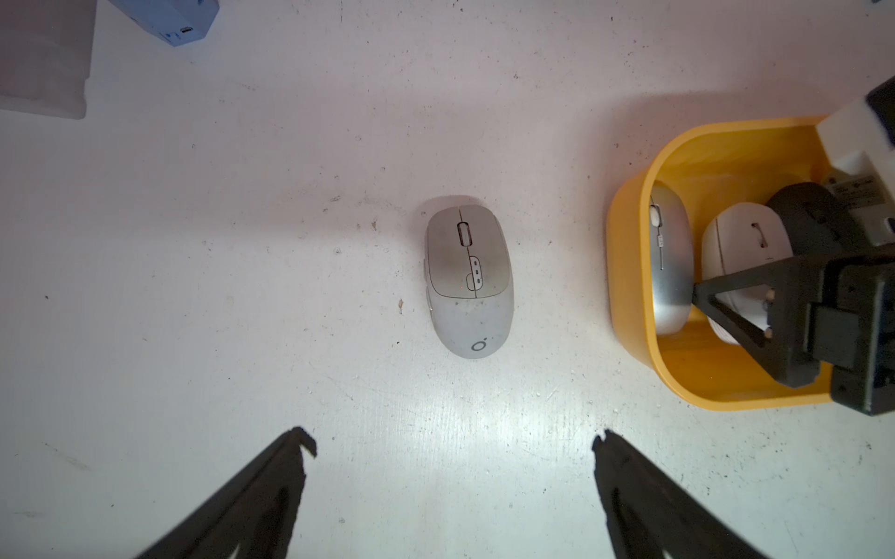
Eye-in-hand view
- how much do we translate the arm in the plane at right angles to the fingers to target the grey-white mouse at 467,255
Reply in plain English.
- Move the gripper 1.4 centimetres right and 0.1 centimetres up.
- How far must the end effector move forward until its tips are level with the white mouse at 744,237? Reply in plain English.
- 14.8 centimetres ahead.
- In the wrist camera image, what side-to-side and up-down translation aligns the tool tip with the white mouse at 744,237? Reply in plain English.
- Roughly 21.1 centimetres right and 1.0 centimetres up.
